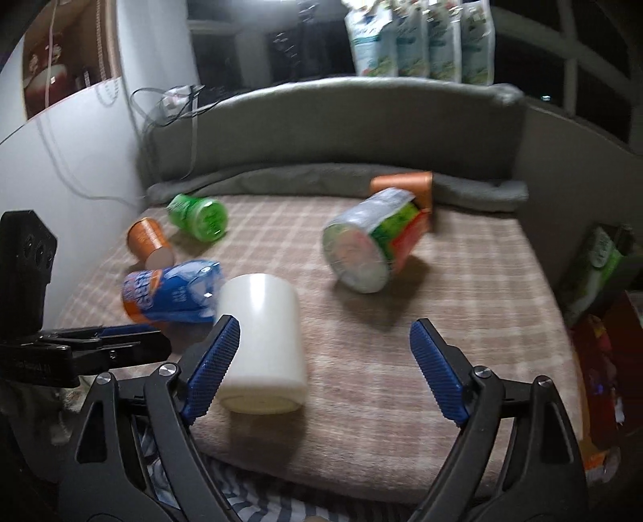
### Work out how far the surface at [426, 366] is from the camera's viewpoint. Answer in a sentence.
I'd say 9.0 centimetres.

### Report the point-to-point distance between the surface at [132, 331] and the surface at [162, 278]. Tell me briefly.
About 12.1 centimetres apart.

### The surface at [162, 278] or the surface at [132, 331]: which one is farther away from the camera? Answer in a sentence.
The surface at [162, 278], it's more distant.

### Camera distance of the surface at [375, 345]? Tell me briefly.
Around 20.5 centimetres.

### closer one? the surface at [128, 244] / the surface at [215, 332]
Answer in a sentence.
The nearer one is the surface at [215, 332].

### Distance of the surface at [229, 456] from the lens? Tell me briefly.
Estimated at 13.8 centimetres.

